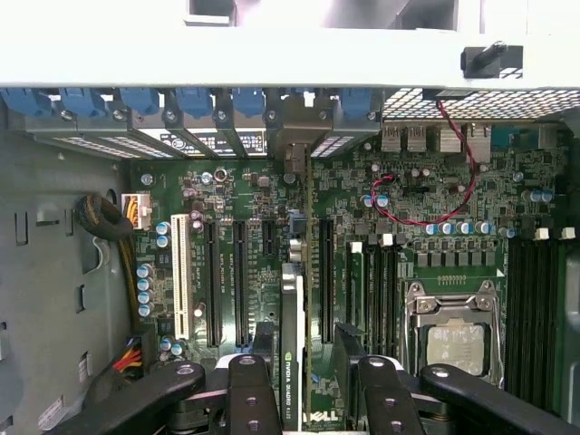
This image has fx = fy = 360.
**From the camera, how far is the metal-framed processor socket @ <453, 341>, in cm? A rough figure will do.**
I'd estimate 26 centimeters.

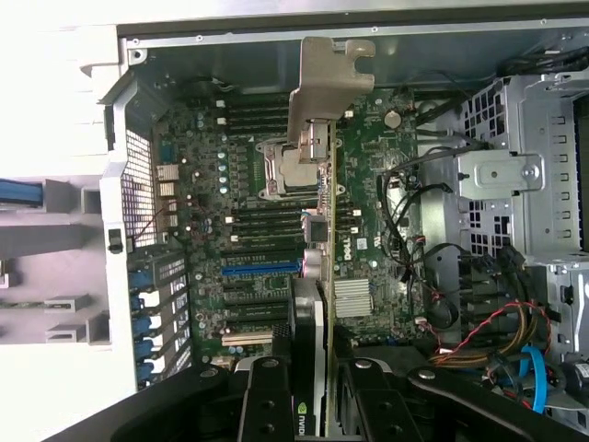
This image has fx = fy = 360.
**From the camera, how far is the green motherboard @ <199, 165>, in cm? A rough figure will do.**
I'd estimate 43 centimeters.

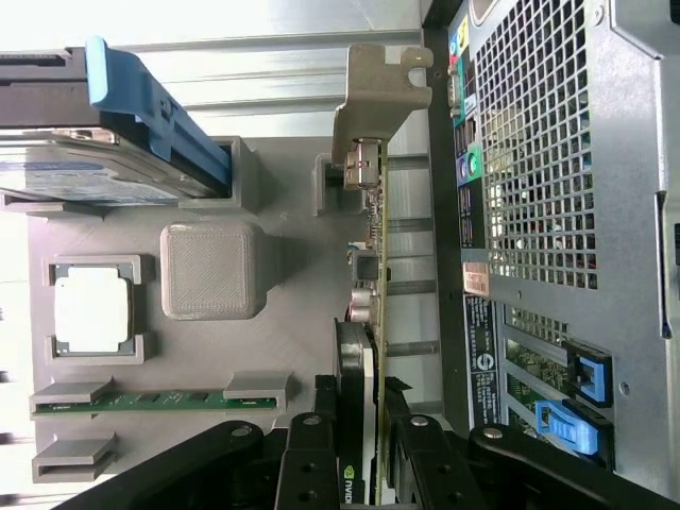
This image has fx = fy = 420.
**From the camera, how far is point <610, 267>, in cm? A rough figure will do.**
I'd estimate 12 centimeters.

